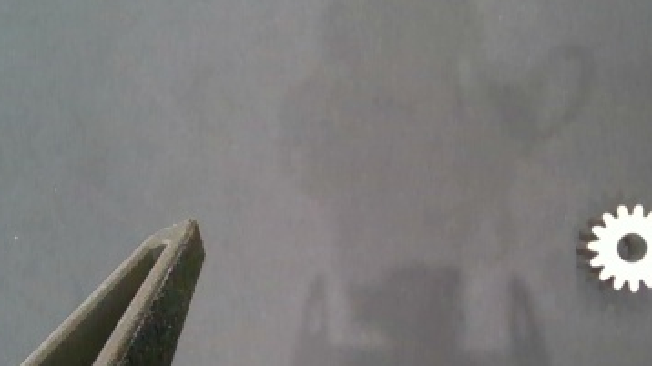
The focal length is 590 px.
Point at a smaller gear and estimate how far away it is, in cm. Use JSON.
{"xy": [634, 226], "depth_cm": 28.8}
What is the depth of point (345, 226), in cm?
32.2
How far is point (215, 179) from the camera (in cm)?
32.6
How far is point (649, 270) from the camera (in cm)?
28.9
